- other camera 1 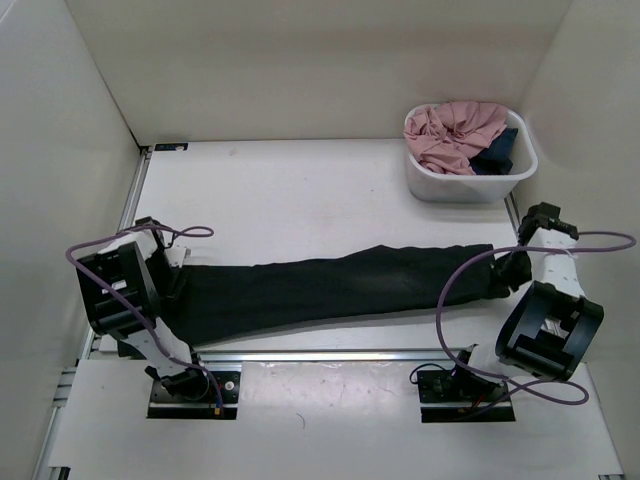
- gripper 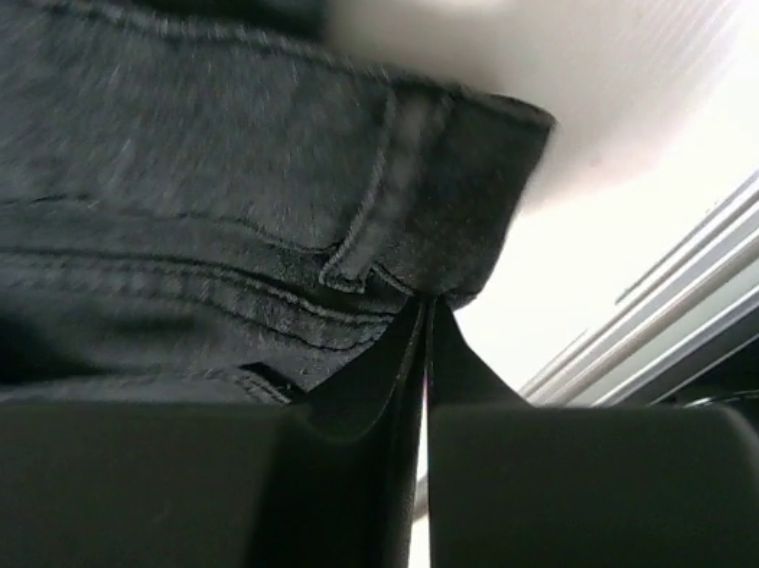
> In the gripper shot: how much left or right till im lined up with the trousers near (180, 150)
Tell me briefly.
Roughly 5.9 cm to the left.
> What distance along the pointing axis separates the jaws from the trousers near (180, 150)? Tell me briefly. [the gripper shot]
Roughly 2.1 cm ahead of the tips.
